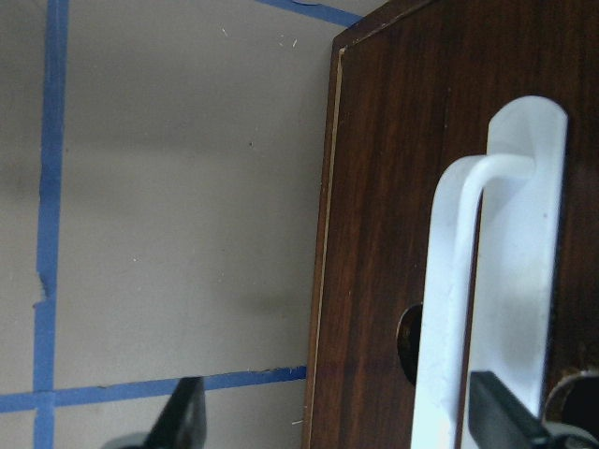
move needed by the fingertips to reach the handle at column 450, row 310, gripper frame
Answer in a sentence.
Go 3.6 cm right, 3.3 cm up and 1.7 cm back.
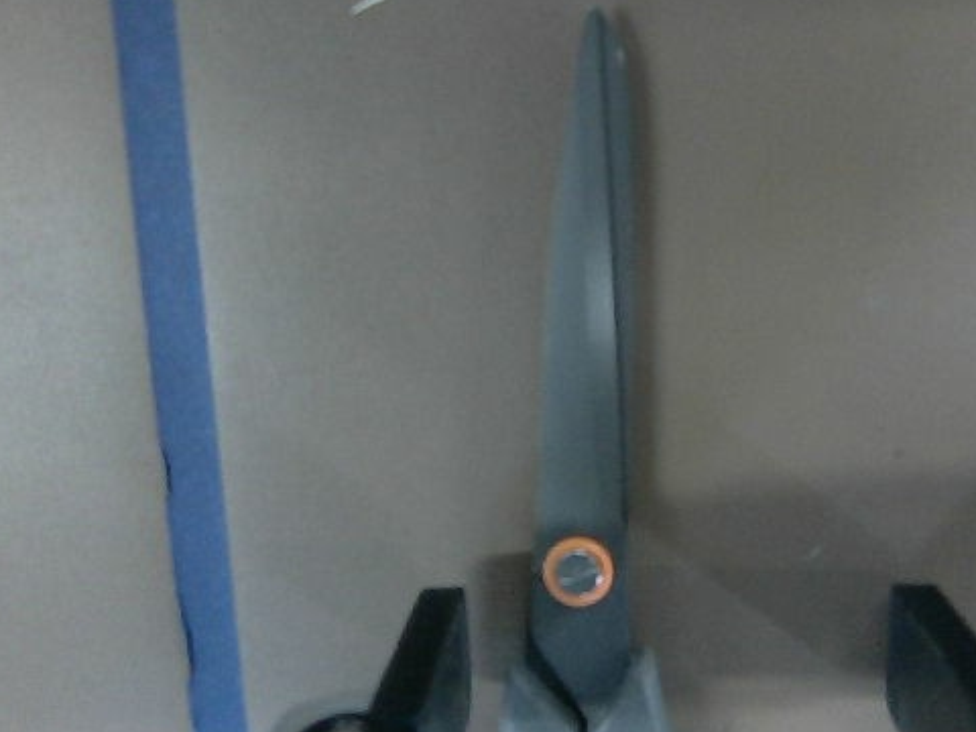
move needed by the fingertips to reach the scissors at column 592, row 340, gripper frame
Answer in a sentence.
Go 1.4 cm left, 6.3 cm up and 1.0 cm back.
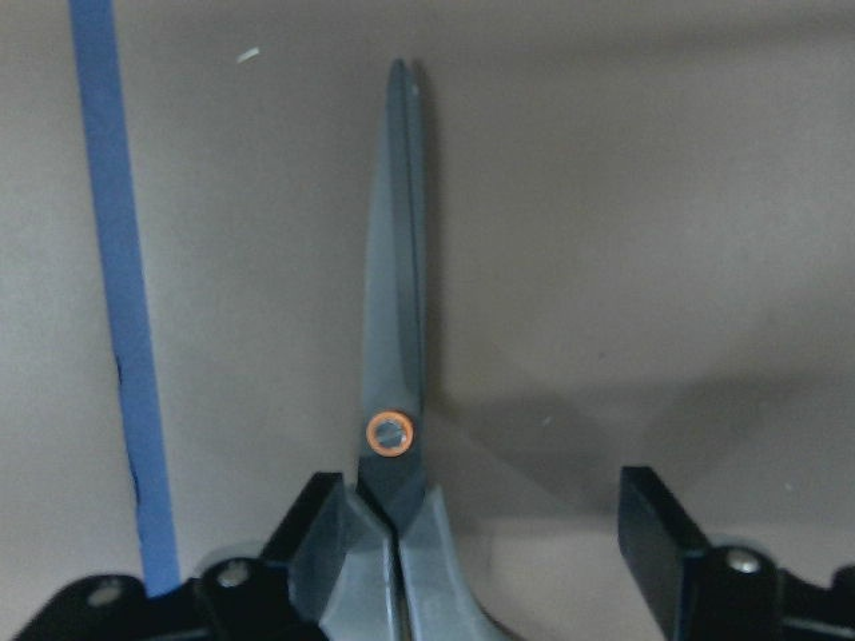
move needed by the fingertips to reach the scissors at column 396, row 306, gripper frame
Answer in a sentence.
Go 2.1 cm left, 6.3 cm up and 0.8 cm back.
